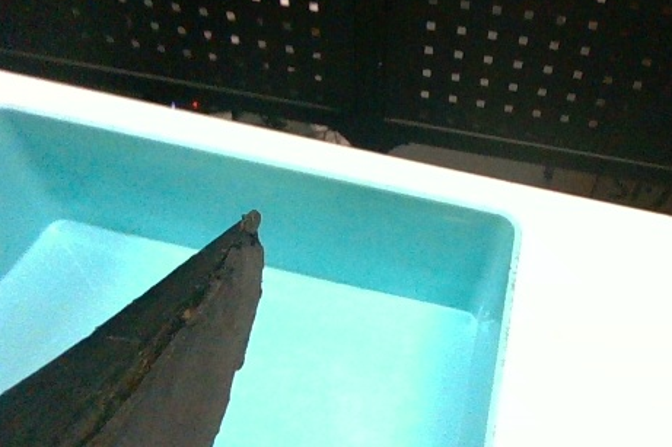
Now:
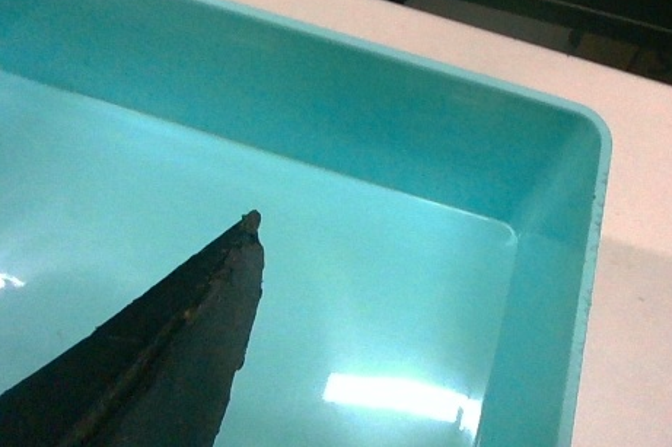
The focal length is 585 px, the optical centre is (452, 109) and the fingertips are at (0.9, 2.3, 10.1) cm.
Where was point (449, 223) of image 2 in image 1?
[424, 315]
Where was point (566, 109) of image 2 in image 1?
[489, 214]
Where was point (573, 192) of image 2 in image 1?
[502, 275]
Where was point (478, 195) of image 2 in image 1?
[443, 291]
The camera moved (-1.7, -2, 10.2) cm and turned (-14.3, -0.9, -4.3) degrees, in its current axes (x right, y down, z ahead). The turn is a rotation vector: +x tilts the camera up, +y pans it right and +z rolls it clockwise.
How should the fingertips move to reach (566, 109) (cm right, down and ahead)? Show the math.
In image 1: (489, 214)
Lens distortion: small
With the camera's turn undone = (489, 214) rotated by (14.3, 0.9, 4.3) degrees = (495, 70)
Disparity in x = 495 - 566 = -71 px
Pixels from centre = 495 - 452 = 43 px
Depth = (focal length × move right - pixels from centre × move ahead) / disparity = (585 × (-1.7) - 43 × 10.2) / (-71) = (-994.5 - 438.6) / (-71) = -1433.1 / (-71) = 20.2 cm
Right of the camera = (x - centre x) × depth / focal length = (566 - 452) × 20.2 / 585 = 3.9 cm
Down from the camera = (y - centre y) × depth / focal length = (109 - 109) × 20.2 / 585 = 0.0 cm
From the fingertips = (right, down, depth) - fingertips = (3.9, 0.0, 20.2) - (0.9, 2.3, 10.1) = (3.0, -2.3, 10.1) cm
Between the fingers? no
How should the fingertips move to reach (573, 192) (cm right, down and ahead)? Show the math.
In image 1: (502, 275)
Lens distortion: small
With the camera's turn undone = (502, 275) rotated by (14.3, 0.9, 4.3) degrees = (502, 128)
Disparity in x = 502 - 573 = -71 px
Pixels from centre = 502 - 452 = 50 px
Depth = (focal length × move right - pixels from centre × move ahead) / disparity = (585 × (-1.7) - 50 × 10.2) / (-71) = (-994.5 - 510) / (-71) = -1504.5 / (-71) = 21.2 cm
Right of the camera = (x - centre x) × depth / focal length = (573 - 452) × 21.2 / 585 = 4.4 cm
Down from the camera = (y - centre y) × depth / focal length = (192 - 109) × 21.2 / 585 = 3.0 cm
From the fingertips = (right, down, depth) - fingertips = (4.4, 3.0, 21.2) - (0.9, 2.3, 10.1) = (3.5, 0.7, 11.1) cm
Between the fingers? no
